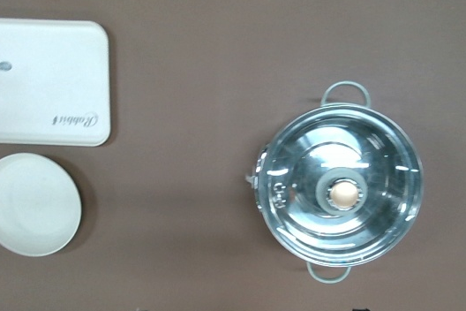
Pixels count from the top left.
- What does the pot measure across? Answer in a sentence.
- From the image, the width of the pot is estimated at 9.5in.
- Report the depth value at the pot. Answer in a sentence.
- The pot lies at roughly 17.9in from the camera.
